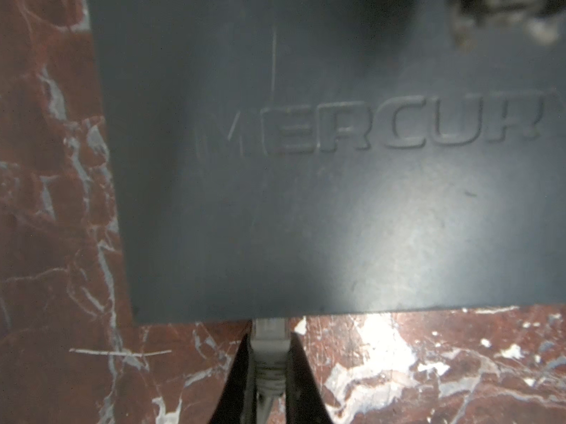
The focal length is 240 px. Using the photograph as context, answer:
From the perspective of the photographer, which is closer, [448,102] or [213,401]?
[448,102]

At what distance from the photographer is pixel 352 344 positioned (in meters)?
0.100

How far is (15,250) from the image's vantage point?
91 mm

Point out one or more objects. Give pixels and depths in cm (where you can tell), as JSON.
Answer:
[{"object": "grey plug", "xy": [269, 339], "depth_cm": 8.0}, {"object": "black switch", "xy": [338, 184]}]

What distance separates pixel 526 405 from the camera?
0.107 meters

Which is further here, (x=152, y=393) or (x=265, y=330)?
(x=152, y=393)

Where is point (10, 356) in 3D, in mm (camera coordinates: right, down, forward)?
(-118, 59, 97)

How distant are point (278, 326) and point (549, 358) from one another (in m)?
0.116

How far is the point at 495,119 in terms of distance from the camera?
0.223 feet

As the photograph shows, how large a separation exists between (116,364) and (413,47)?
0.493 ft

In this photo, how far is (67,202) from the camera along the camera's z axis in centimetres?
8.9

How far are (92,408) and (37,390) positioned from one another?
0.98 inches

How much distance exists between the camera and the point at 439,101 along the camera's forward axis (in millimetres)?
66

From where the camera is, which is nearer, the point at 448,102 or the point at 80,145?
the point at 448,102

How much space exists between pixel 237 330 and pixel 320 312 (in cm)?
4.4

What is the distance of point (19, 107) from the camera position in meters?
0.084

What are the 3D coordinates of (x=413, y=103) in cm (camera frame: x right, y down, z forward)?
(3.5, -2.7, 6.6)

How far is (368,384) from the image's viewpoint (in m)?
0.103
